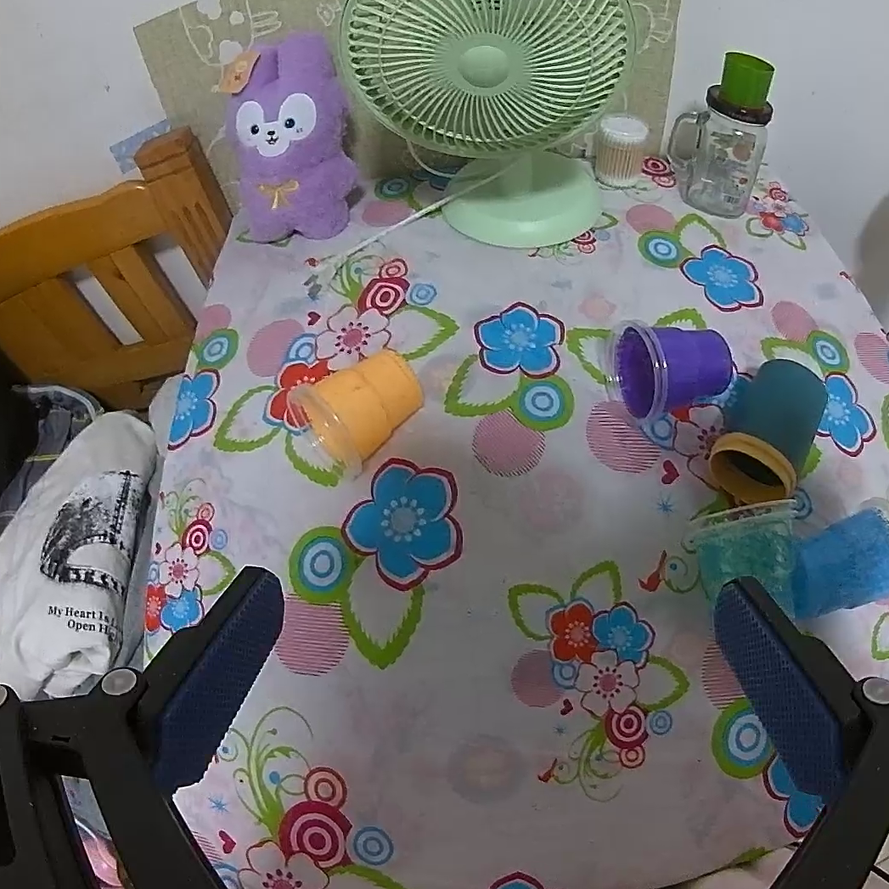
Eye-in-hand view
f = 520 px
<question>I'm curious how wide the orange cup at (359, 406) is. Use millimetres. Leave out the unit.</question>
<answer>60</answer>
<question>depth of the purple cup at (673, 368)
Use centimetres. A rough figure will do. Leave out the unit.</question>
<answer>34</answer>
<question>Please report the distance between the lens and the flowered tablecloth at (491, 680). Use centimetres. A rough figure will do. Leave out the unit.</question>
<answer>30</answer>
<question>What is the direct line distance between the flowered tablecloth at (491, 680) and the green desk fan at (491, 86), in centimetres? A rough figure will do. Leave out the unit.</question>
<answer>40</answer>
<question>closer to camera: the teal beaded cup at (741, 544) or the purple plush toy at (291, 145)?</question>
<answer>teal beaded cup</answer>
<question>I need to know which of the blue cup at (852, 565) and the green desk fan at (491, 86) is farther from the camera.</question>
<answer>green desk fan</answer>
